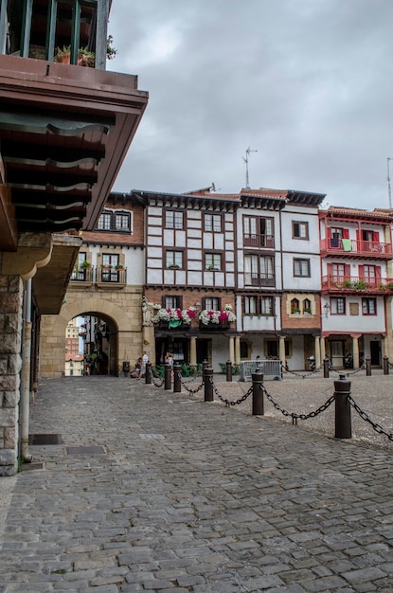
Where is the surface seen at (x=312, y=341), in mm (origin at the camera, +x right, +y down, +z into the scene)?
(8077, 3119, 35094)

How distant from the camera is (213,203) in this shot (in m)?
32.4

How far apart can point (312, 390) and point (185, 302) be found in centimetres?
1427

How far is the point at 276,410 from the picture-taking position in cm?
1216

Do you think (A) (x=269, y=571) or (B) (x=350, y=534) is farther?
(B) (x=350, y=534)

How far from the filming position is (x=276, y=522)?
174 inches

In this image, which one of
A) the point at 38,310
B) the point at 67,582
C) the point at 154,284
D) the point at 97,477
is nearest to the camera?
the point at 67,582

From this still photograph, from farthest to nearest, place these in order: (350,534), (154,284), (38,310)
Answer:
(154,284)
(38,310)
(350,534)

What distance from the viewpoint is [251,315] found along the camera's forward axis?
3253cm

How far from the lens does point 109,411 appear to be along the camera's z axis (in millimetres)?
12359

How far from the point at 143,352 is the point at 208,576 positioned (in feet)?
86.4

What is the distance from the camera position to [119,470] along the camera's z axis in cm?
629

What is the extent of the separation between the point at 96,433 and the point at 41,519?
15.3 feet

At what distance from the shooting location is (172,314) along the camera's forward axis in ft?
97.3

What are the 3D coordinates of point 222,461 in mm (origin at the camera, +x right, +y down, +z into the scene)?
(343, 2218, 6793)

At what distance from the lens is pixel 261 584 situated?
3.24 metres

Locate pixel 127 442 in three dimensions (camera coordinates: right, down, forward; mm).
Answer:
(-1110, 2349, 8125)

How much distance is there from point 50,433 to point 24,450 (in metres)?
2.48

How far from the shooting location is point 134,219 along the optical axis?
30766mm

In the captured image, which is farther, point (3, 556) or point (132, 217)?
point (132, 217)

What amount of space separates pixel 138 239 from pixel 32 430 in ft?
73.0

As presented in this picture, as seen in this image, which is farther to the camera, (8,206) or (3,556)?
(8,206)

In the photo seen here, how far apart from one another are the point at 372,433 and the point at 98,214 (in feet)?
20.2
